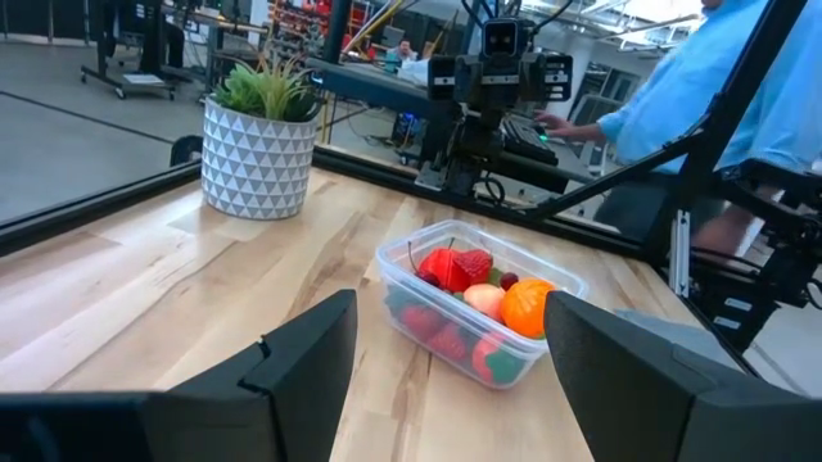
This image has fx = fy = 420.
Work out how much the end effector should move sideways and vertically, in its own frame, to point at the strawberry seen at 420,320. 0.6 cm left, 11.5 cm down
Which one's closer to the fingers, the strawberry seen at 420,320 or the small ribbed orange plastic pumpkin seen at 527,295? The strawberry
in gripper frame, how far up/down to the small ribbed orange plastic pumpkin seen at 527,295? 11.1 cm down
